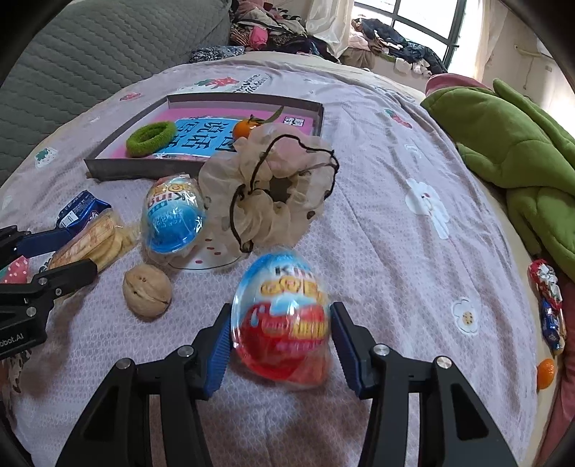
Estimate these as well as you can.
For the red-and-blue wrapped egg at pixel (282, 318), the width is 5 cm.
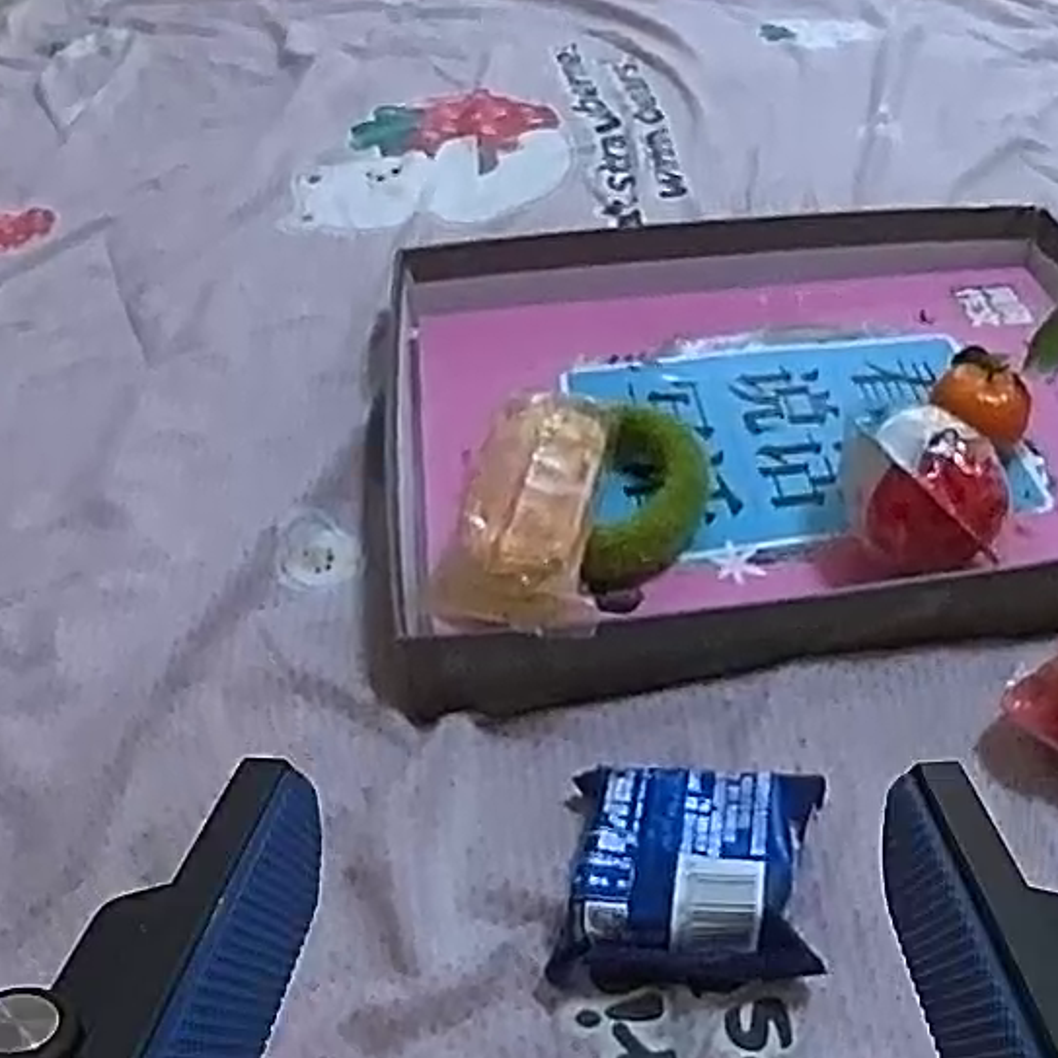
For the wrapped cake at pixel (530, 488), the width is 4 cm.
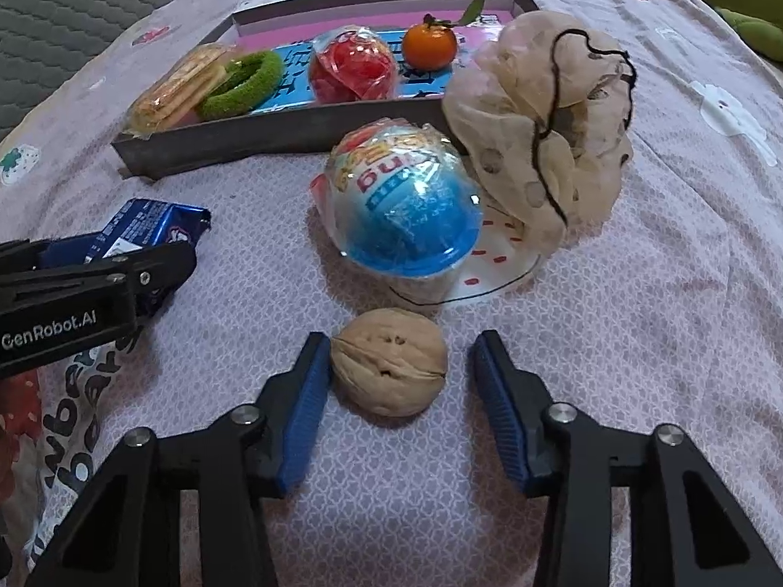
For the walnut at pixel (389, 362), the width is 3 cm.
